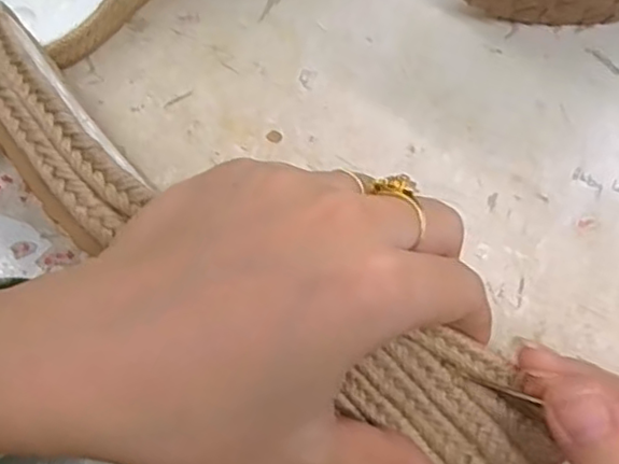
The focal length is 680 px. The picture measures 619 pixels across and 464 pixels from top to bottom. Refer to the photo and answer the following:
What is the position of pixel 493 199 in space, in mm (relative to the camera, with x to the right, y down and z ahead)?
(78, -15, 299)

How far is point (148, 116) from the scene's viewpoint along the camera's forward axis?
0.30 metres

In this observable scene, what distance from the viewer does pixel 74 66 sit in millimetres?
299

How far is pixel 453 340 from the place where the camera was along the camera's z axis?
0.22 metres

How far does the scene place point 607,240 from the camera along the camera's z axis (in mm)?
298

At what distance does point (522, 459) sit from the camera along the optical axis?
0.23m

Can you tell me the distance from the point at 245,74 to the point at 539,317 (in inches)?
6.37

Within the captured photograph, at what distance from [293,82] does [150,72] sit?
67 mm

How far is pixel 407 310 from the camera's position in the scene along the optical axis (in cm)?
17.1

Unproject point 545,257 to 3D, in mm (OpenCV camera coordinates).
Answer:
(97, 9, 294)

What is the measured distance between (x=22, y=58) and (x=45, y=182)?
0.140 feet

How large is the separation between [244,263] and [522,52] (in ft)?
0.70

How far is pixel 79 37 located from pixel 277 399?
199 millimetres

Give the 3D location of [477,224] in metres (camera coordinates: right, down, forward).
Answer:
(0.070, -0.004, 0.297)

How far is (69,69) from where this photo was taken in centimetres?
29.8

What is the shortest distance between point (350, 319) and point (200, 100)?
17.0 cm

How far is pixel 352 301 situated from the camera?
165 millimetres

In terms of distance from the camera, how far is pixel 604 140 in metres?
0.31
